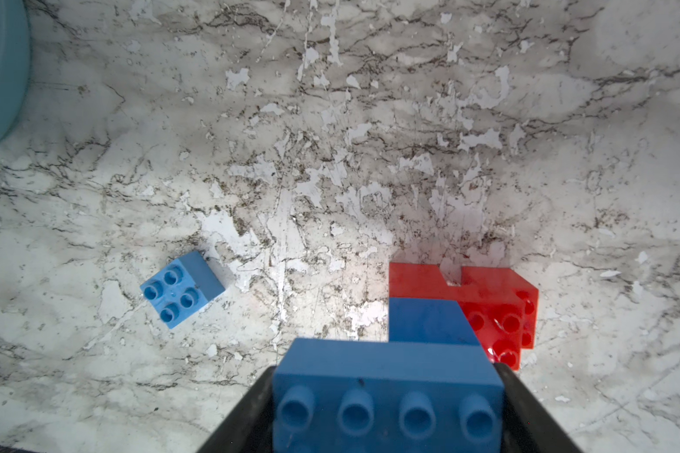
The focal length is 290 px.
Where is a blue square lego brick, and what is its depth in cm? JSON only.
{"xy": [185, 285], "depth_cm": 18.0}
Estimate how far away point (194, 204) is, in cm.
19.3
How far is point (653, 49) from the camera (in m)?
0.170
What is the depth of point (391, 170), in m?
0.183
